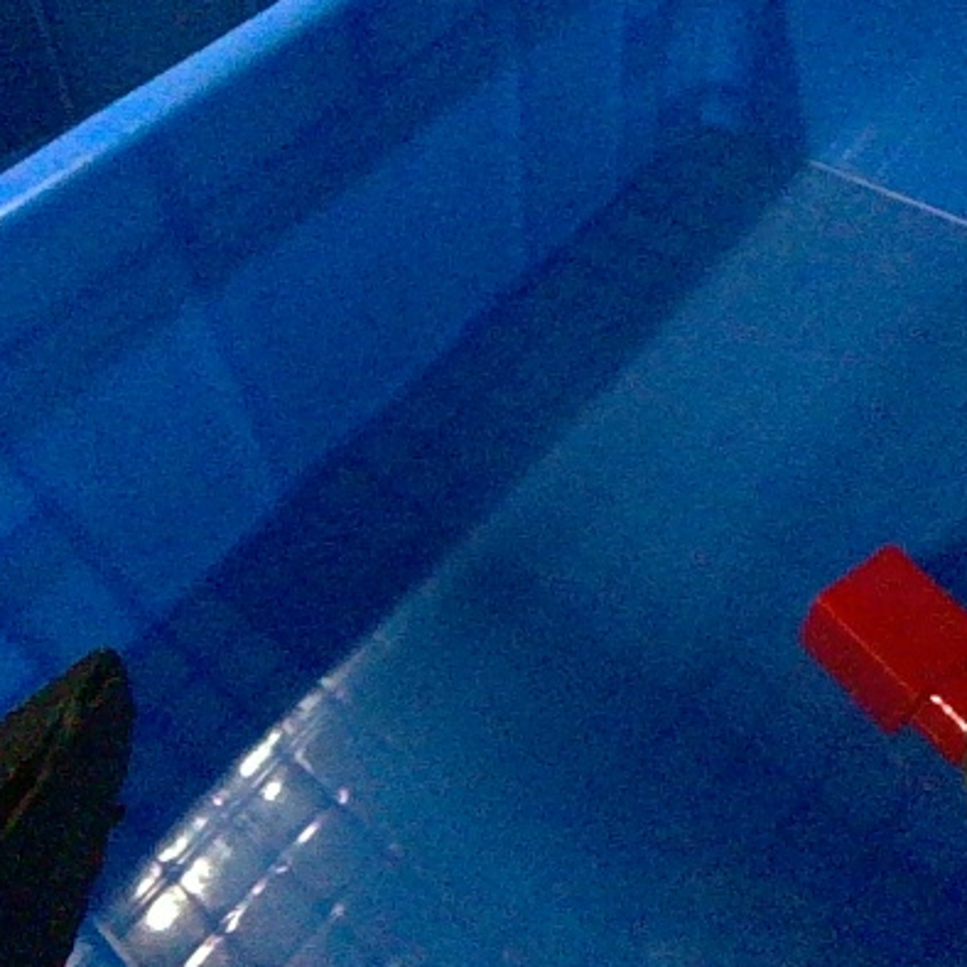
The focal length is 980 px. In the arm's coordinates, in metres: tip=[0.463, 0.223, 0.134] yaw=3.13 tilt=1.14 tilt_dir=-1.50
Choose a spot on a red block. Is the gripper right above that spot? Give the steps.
Red block: pixel (897, 634)
Going straight down, the gripper lands at: (630, 923)
Error right in the image: about 0.080 m
Error up in the image: about 0.070 m
Image right, in the arm's axes = (cos(yaw), sin(yaw)) = (cos(3.13), sin(3.13)) = (-1.000, 0.012)
Image up, in the arm's axes = (-sin(yaw), cos(yaw)) = (-0.012, -1.000)
Move = error right * image right + error up * image up = 0.080 * (-1.000, 0.012) + 0.070 * (-0.012, -1.000) = (-0.081, -0.069) m
Goal = tip + move = (0.463, 0.223) + (-0.081, -0.069) = (0.382, 0.154) m
Length of the move = sqrt((-0.081)^2 + (-0.069)^2) = 0.106 m
Lined up (within 0.02 m)? 0.106 >= 0.02, so no
